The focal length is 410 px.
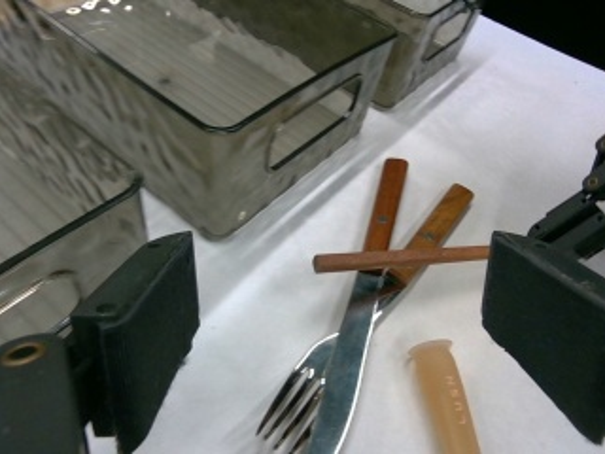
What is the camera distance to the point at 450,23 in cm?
33.0

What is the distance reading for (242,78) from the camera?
318 millimetres

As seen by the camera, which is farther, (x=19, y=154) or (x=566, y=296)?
(x=19, y=154)

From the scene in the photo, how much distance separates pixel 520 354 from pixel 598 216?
0.173m

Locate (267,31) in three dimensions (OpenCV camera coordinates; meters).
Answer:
(-0.026, -0.148, 0.310)

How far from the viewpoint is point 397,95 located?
1.049 feet

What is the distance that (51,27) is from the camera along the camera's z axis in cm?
19.5

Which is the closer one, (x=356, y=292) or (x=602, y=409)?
(x=602, y=409)

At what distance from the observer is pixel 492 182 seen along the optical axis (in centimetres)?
29.4

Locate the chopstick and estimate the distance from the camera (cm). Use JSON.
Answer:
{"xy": [409, 258], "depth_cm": 20.7}

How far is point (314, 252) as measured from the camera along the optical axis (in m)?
0.229

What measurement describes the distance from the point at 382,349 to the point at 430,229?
3.08 inches

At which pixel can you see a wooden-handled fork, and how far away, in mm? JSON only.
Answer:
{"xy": [293, 405], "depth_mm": 174}

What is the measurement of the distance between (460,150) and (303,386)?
22.0 cm

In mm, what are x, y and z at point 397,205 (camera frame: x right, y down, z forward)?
(58, -13, 248)

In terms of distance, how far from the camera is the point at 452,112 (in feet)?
1.128

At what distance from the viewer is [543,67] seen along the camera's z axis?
42.9 cm

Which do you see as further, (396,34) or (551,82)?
(551,82)

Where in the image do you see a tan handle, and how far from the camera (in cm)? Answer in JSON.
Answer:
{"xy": [445, 398], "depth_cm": 17.4}

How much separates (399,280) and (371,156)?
10.9cm
